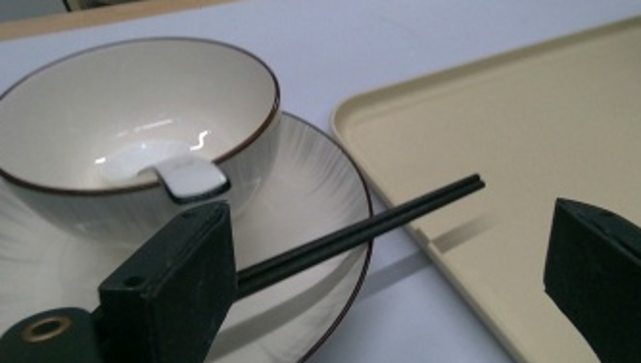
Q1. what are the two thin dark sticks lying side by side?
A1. They are a pair of black chopsticks.

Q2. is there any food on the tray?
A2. No, none visible.

Q3. What's the camera depth reading for the white bowl near (133, 133) (centimetres)? Tell me briefly.
A3. Looks like 22.3 cm.

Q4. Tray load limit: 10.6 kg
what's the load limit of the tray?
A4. 10.6 kg

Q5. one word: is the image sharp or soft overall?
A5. Soft

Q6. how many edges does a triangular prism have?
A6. 9 edges

